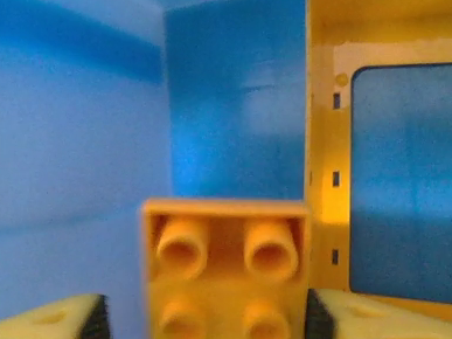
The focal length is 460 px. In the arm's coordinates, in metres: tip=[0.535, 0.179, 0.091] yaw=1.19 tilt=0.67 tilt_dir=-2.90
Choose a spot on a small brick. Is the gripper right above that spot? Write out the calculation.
Small brick: pixel (224, 315)
Where the gripper would land: (206, 312)
Error right in the image ≈ 0.005 m
Error up in the image ≈ 0.001 m
Image right, in the arm's axes = (cos(yaw), sin(yaw)) = (cos(1.19), sin(1.19)) = (0.372, 0.928)
Image up, in the arm's axes = (-sin(yaw), cos(yaw)) = (-0.928, 0.372)
Move = error right × image right + error up × image up = 0.005 × (0.372, 0.928) + 0.001 × (-0.928, 0.372) = (0.001, 0.005) m
Target = tip + move = (0.535, 0.179) + (0.001, 0.005) = (0.536, 0.184) m
Distance to move = √(0.001² + 0.005²) = 0.005 m
Lined up (within 0.02 m)? 0.005 < 0.02, so yes
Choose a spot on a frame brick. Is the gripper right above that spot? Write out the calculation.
Frame brick: pixel (431, 22)
Where the gripper would land: (206, 312)
Error right in the image ≈ 0.047 m
Error up in the image ≈ 0.073 m
Image right, in the arm's axes = (cos(yaw), sin(yaw)) = (cos(1.19), sin(1.19)) = (0.372, 0.928)
Image up, in the arm's axes = (-sin(yaw), cos(yaw)) = (-0.928, 0.372)
Move = error right × image right + error up × image up = 0.047 × (0.372, 0.928) + 0.073 × (-0.928, 0.372) = (-0.050, 0.071) m
Target = tip + move = (0.535, 0.179) + (-0.050, 0.071) = (0.485, 0.250) m
Distance to move = √((-0.050)² + 0.071²) = 0.087 m
Lined up (within 0.02 m)? 0.087 ≥ 0.02, so no
